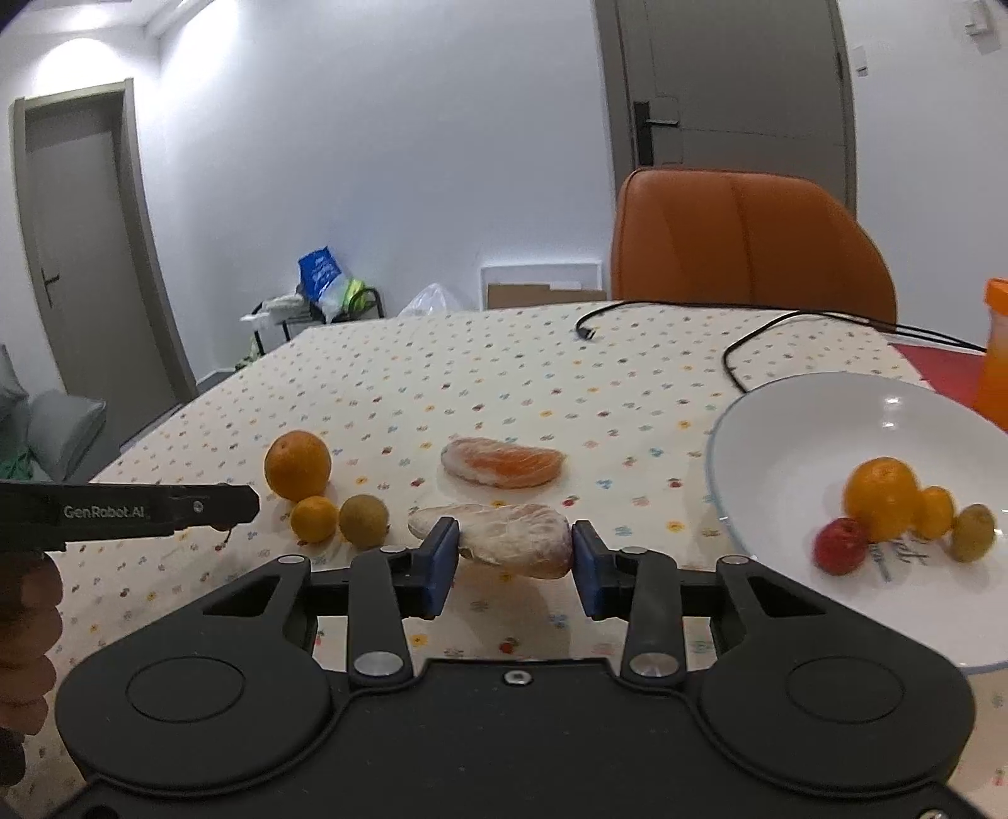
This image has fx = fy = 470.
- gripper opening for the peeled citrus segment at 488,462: 2.4 cm
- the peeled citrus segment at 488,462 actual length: 6.6 cm
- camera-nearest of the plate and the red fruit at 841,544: the red fruit
